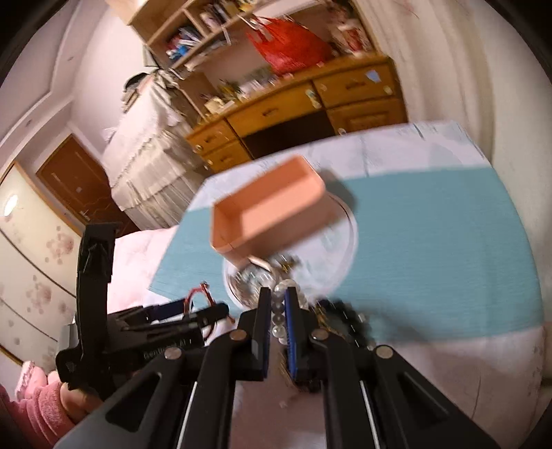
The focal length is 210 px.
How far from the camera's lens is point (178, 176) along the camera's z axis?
1.27 m

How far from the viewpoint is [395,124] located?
0.72m

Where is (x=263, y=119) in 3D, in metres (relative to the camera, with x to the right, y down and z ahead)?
(-0.068, -0.578, 0.918)

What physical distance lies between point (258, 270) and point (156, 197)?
5.329ft

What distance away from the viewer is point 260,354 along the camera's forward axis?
0.232 ft

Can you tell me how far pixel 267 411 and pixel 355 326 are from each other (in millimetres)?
127

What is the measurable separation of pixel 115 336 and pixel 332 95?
0.97 metres

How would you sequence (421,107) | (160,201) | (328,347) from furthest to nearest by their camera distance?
(160,201) → (421,107) → (328,347)

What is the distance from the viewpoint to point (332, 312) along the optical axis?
0.19 m

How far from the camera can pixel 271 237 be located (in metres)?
0.27

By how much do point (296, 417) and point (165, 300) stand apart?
1.032 ft

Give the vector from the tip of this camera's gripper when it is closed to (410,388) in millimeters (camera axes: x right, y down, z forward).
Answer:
(43, 13, -84)

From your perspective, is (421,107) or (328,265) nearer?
(328,265)

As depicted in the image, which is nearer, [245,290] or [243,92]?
[245,290]

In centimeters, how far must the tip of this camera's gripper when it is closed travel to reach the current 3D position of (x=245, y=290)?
15.5

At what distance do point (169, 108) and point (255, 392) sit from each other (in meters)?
1.52

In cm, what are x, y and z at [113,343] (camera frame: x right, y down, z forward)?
(-10.9, 7.0, 9.6)

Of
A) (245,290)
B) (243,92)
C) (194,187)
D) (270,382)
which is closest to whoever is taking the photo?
(270,382)

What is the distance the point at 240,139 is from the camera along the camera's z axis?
1.05m

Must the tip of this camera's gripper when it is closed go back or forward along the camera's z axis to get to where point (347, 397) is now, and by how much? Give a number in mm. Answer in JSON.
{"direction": "back", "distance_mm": 85}

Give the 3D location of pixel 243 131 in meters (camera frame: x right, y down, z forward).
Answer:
(-0.177, -0.559, 1.005)

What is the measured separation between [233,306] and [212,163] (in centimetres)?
118.9

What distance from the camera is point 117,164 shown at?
5.139 ft

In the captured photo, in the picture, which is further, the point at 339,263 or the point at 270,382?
the point at 339,263

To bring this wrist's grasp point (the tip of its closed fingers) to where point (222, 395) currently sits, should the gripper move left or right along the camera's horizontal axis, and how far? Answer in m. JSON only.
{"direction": "left", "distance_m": 0.017}

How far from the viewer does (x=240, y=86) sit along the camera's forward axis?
4.010 ft

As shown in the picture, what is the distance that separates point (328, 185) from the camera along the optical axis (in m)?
0.32
